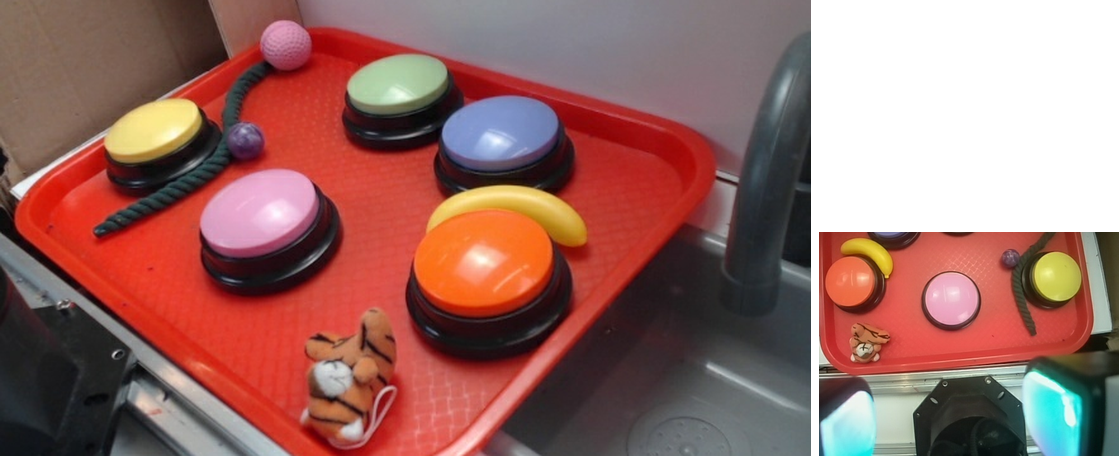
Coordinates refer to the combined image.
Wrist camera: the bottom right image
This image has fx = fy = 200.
- What would you say the width of the ball at (x=1010, y=259) is? Give it in meters.
- 0.027 meters
- What's the camera depth reading for the ball at (x=1010, y=259)? Give it in meters.
- 0.289 meters
